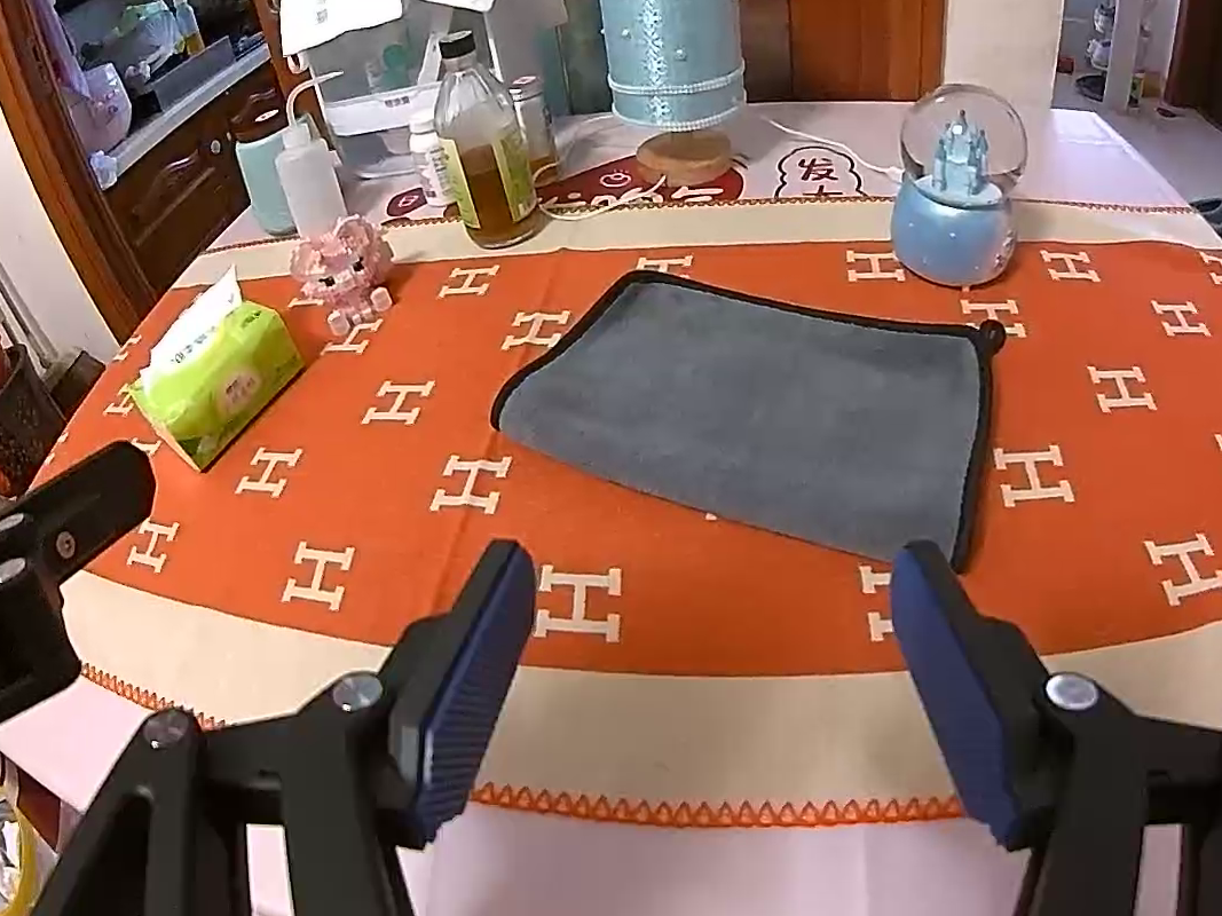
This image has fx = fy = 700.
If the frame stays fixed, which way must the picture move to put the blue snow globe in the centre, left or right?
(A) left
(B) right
(A) left
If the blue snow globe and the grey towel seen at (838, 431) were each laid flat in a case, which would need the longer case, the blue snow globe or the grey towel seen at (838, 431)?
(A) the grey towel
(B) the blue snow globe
(A) the grey towel
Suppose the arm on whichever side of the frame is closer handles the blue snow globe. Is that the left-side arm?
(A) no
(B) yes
(A) no
